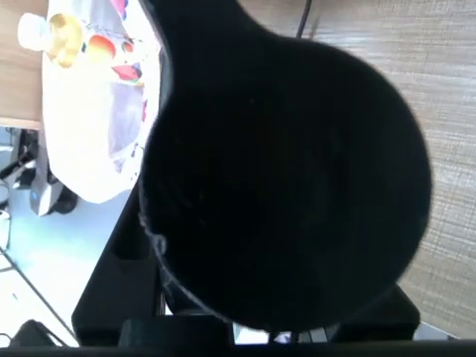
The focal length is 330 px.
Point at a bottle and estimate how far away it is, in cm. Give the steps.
Pixel: (74, 44)
Edge pixels: (76, 66), (87, 26)
Span in pixels = √((87 - 76)² + (66 - 26)²) = 41 px
Real span ≈ 5.2 cm
Depth = focal length × real span / span in pixels = 330 × 5.2 / 41 = 41.9 cm
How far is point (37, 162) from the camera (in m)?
1.945
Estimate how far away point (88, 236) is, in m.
2.025
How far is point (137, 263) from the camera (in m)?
0.082
